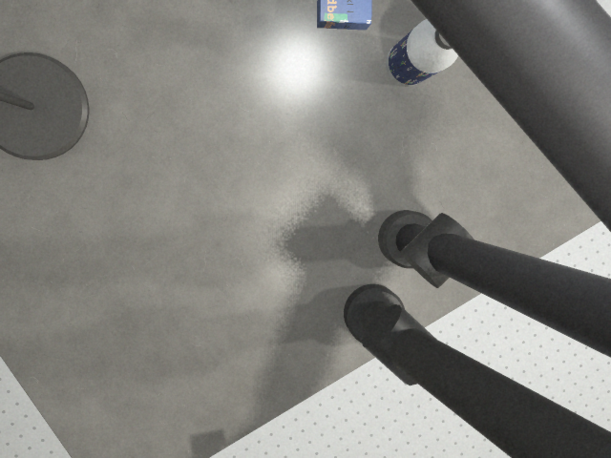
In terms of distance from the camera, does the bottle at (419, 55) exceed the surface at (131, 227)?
No.
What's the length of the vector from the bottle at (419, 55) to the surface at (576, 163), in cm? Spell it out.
Forty-six centimetres.
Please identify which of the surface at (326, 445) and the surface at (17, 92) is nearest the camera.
The surface at (17, 92).
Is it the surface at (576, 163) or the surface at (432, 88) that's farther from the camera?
The surface at (432, 88).
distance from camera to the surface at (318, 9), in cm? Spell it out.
Seventy centimetres.
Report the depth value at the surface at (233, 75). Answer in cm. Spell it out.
Seventy-one centimetres.
